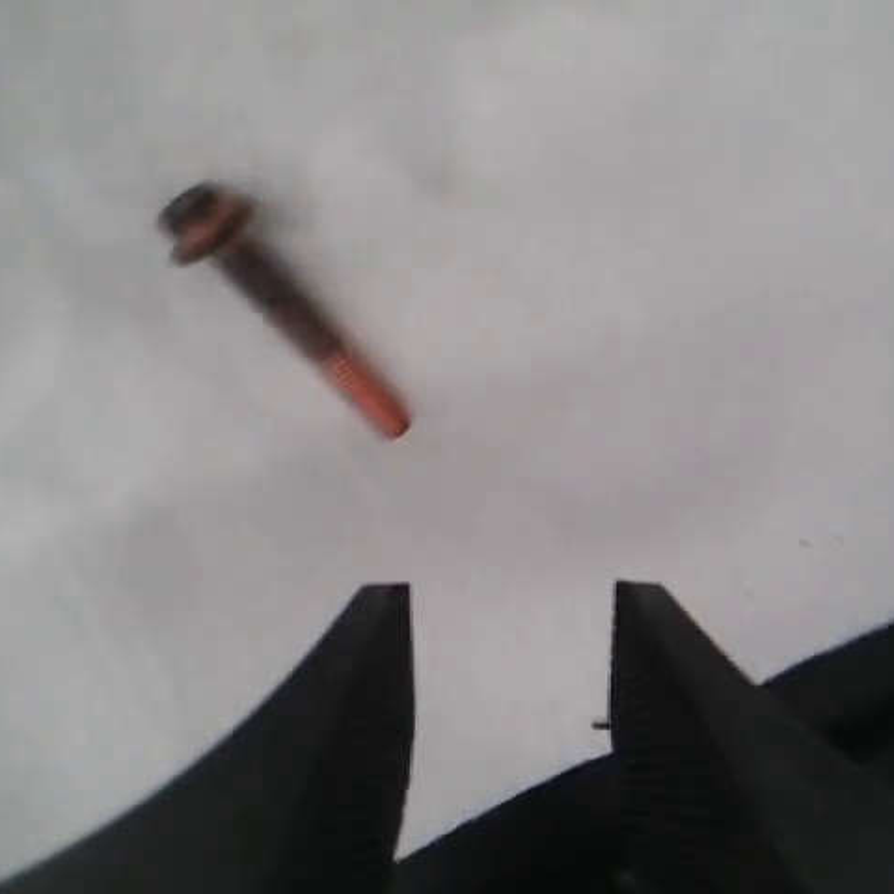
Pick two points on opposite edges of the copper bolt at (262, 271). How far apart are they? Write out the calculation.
Physical span ≈ 6.4 cm
Opposite edges: (175, 197), (392, 382)
Span in the image = √((392 − 175)² + (382 − 197)²) = 285 px
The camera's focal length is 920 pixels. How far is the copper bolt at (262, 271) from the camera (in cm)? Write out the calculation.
Distance from the camera = focal length × physical span ÷ span in the image = 920 × 6.4 ÷ 285 = 20.7 cm
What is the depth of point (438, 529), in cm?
23.9
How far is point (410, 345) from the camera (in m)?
0.219
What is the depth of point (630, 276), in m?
0.234
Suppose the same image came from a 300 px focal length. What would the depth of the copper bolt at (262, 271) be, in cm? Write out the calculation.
Distance from the camera = focal length × physical span ÷ span in the image = 300 × 6.4 ÷ 285 = 6.7 cm
